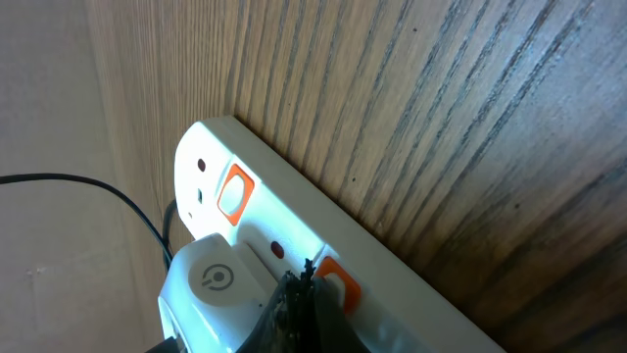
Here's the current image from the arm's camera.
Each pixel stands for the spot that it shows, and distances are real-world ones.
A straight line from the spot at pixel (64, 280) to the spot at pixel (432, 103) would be sixty centimetres long.
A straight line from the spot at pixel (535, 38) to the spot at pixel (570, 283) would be five centimetres long.
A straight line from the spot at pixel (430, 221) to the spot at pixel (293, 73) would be seven centimetres long.
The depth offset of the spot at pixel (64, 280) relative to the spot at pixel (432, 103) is forty centimetres.
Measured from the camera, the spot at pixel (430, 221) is nine centimetres away.
